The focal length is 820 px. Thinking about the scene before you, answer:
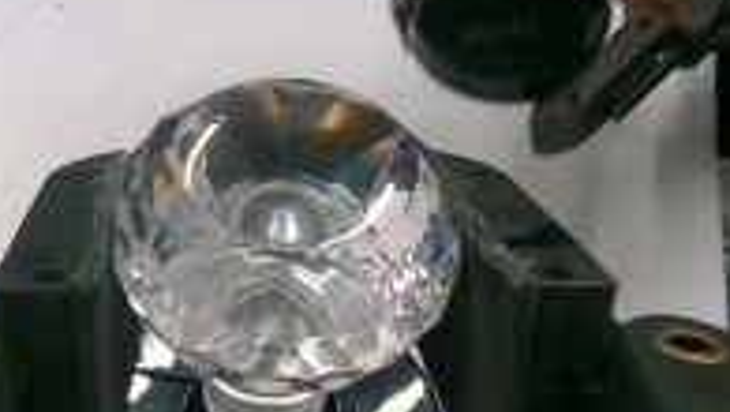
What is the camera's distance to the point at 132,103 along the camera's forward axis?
369mm

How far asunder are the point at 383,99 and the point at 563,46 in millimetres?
154

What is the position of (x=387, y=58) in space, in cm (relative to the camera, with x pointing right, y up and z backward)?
(0.9, 7.2, -41.3)

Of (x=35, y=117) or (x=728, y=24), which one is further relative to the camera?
(x=35, y=117)

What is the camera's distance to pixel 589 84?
0.746ft

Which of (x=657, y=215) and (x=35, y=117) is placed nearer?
(x=657, y=215)

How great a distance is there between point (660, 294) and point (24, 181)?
0.244m

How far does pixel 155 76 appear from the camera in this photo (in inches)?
15.25

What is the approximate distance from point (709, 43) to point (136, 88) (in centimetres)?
24.4

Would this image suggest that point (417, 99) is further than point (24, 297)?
Yes

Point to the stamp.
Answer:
(286, 368)

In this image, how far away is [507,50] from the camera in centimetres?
23.2

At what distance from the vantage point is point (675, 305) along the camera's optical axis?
0.295m

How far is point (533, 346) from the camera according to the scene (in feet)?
0.254

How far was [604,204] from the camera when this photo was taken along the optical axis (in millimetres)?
334

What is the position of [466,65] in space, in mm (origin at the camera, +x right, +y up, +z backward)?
(26, 37, -228)

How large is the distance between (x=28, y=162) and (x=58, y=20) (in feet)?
0.423

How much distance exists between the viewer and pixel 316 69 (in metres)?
0.401
